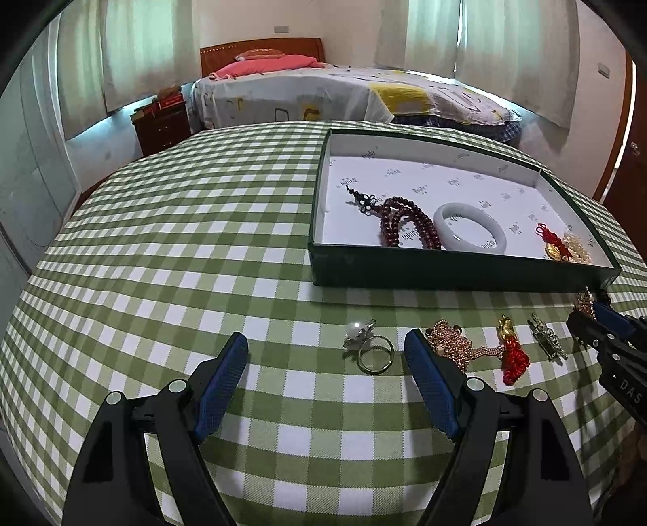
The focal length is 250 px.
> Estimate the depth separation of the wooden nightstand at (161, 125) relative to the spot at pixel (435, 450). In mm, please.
Around 1284 mm deeper.
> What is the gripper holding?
The gripper's open jaws don't appear to be holding anything.
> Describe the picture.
Black grippers with blue pads reach over a green-and-white checked tablecloth with a shallow box of jewelry and several loose trinkets, with a bed and curtained windows behind.
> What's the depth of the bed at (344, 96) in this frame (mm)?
Around 523 mm.
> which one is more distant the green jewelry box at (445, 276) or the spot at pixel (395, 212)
The more distant is the spot at pixel (395, 212).
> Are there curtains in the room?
Yes, light-coloured ones.
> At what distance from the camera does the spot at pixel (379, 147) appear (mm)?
It's 272 mm away.
